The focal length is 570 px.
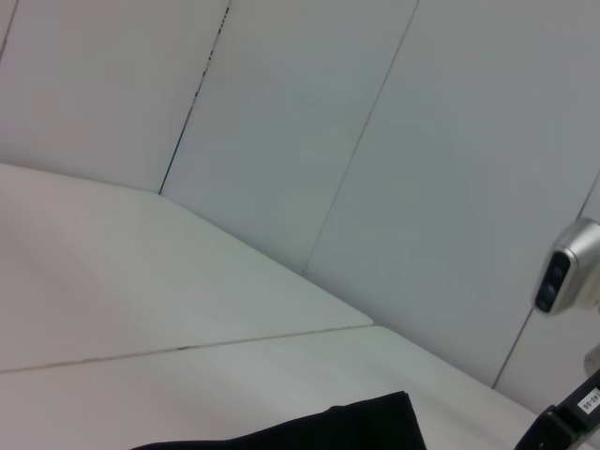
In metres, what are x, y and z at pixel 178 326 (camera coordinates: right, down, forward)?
(-0.121, 0.103, 0.600)

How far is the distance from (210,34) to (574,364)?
86.9 cm

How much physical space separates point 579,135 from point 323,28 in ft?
1.57

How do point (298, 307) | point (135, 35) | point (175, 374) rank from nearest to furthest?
1. point (175, 374)
2. point (298, 307)
3. point (135, 35)

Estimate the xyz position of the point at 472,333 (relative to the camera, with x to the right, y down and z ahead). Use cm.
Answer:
(27.6, 16.3, 89.2)

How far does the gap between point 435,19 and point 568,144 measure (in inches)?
11.95

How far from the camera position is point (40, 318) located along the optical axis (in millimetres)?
499

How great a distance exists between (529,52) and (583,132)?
151 millimetres

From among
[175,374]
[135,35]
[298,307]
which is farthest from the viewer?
[135,35]

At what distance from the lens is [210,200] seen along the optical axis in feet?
3.76

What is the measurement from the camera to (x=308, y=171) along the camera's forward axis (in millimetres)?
1052

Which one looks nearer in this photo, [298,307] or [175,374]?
[175,374]

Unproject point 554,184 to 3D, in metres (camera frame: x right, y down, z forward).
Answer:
(0.387, -0.066, 0.857)

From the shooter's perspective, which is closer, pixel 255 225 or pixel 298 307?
pixel 298 307

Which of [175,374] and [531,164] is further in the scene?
[531,164]

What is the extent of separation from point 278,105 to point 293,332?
516 millimetres

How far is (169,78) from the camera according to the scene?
111.1 cm

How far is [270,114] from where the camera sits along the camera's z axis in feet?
3.60

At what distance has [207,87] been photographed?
3.809 feet

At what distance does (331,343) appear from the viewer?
74.7 centimetres

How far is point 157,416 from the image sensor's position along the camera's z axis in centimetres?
42.7

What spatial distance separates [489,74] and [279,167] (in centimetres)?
39.8

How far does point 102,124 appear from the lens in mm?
1049
